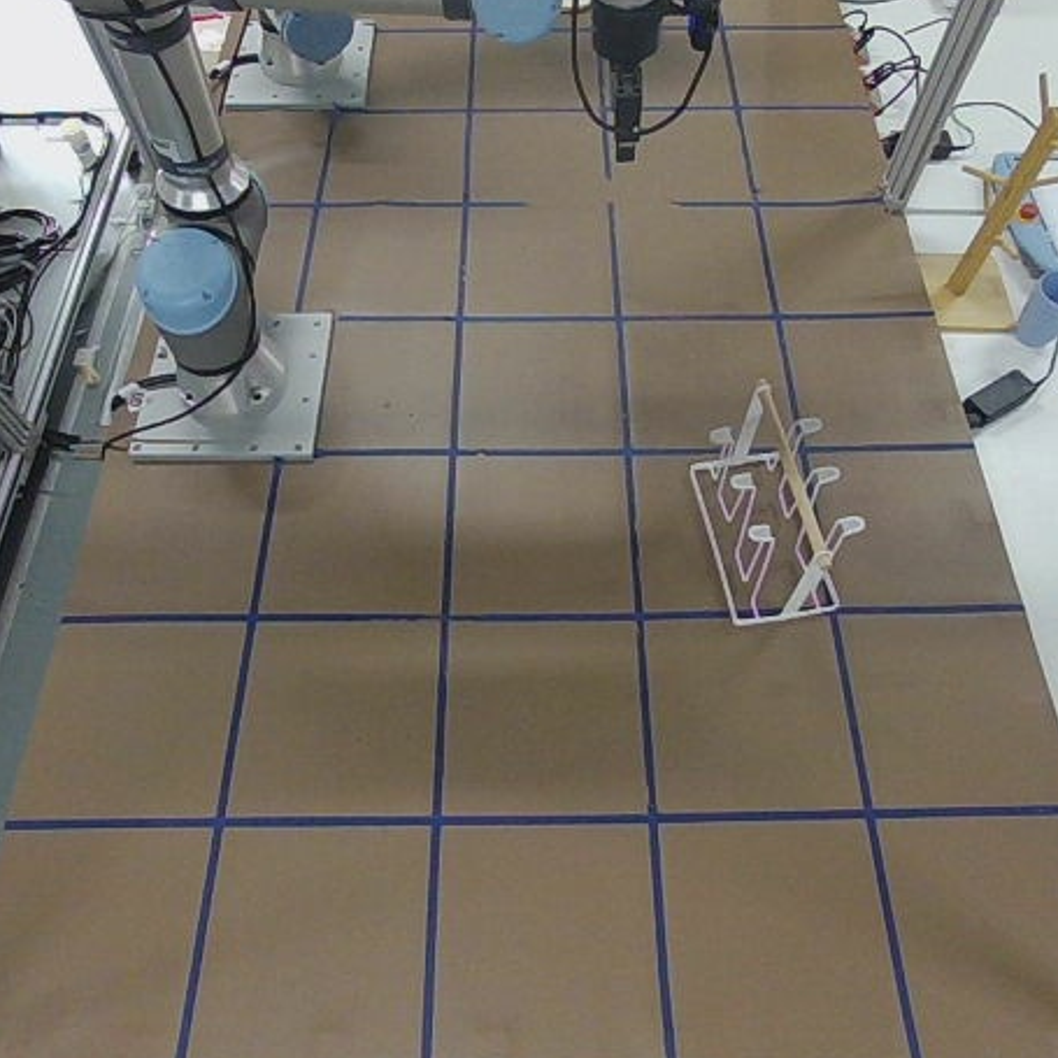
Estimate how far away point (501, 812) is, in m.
0.951
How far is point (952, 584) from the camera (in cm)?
107.9
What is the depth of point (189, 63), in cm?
92.9
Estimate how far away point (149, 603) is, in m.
1.073
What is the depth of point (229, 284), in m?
1.039
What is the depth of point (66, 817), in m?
0.950
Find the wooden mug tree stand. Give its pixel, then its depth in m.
(970, 287), 1.391 m
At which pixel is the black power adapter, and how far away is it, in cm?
(996, 398), 128.4 cm
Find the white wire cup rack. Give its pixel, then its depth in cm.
(759, 491), 114.5 cm
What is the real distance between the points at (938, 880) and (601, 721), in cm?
39.2
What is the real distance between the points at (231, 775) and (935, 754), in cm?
80.5
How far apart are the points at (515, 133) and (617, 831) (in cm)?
116.1
